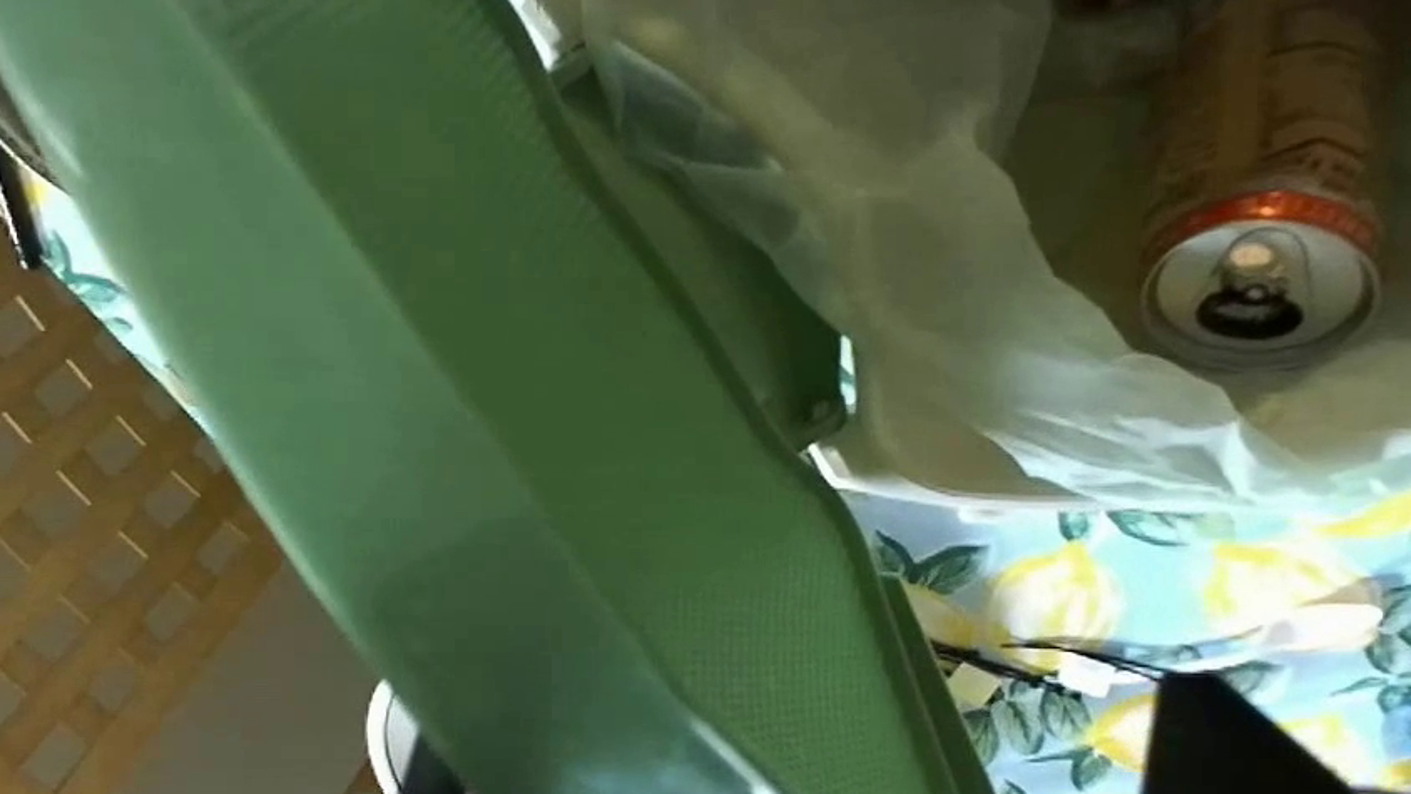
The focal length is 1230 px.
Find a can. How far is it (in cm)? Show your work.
Pixel: (1261, 218)
Edges: (1157, 153), (1367, 167)
Apparent size = √((1367 − 1157)² + (167 − 153)²) = 210 px
Real size ≈ 5.3 cm
Distance = focal length × real size ÷ apparent size = 1230 × 5.3 ÷ 210 = 31.0 cm
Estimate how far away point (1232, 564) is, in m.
0.583
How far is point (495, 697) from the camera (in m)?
0.139
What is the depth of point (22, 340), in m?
0.854
